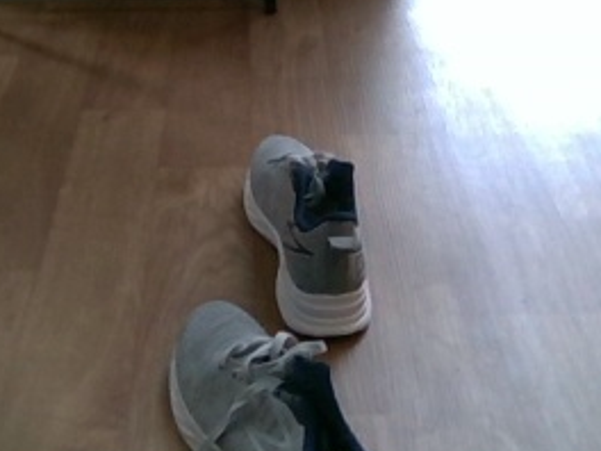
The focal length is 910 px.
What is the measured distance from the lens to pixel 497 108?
1.111 m

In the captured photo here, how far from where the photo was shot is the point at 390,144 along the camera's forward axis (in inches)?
41.04

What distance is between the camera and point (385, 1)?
134.9 centimetres

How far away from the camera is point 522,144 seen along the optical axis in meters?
1.046

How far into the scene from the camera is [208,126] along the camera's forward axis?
106.4 centimetres

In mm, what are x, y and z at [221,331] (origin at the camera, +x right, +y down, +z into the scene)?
(-63, 83, 722)

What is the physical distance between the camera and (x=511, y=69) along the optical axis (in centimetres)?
118.5

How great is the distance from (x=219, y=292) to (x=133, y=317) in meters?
0.082

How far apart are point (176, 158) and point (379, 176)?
22.4cm

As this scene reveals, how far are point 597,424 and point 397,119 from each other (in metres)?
0.464

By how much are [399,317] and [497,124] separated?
0.360m

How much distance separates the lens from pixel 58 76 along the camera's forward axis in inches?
45.47

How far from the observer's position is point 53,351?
77.3 centimetres

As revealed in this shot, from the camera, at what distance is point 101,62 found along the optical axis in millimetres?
1185

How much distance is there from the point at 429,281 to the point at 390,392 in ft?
0.472

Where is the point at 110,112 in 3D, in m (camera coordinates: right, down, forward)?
(-0.231, -0.137, 1.083)

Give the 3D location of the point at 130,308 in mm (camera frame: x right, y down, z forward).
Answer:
(-153, 74, 814)

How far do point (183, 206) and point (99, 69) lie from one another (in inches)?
12.99
